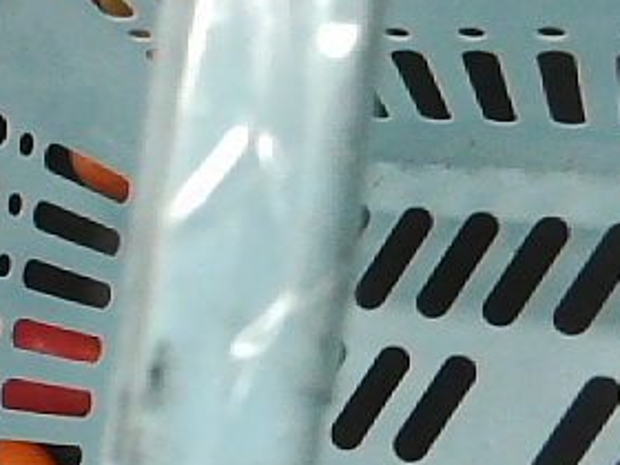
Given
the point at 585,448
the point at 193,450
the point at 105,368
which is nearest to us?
the point at 193,450

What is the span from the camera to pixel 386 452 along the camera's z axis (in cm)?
31.3

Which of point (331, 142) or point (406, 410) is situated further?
point (406, 410)

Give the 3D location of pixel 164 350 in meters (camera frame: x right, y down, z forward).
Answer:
(-0.010, 0.009, 0.078)

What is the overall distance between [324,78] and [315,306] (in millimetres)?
17

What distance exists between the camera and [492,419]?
0.30m

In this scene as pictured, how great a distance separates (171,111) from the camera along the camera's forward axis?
0.08 m

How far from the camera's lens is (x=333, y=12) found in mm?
82

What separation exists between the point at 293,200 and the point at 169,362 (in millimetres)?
15

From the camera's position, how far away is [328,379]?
0.08 m

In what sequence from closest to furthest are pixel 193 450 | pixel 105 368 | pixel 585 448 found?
pixel 193 450
pixel 585 448
pixel 105 368

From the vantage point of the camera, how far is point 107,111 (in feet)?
0.95

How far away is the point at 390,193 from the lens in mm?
331

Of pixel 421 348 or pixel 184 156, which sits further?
pixel 421 348

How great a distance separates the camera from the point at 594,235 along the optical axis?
0.31 metres

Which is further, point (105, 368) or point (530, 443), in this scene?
point (105, 368)

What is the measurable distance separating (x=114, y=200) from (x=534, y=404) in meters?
0.14

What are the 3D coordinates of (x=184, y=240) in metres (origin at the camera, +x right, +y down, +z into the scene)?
(-0.009, 0.001, 0.080)

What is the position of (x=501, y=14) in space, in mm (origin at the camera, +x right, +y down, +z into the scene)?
(38, -44, 236)

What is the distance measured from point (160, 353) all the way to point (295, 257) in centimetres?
1.2

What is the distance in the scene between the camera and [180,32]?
0.08 metres

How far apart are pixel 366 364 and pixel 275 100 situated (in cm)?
24.7

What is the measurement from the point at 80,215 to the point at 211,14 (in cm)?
25.4
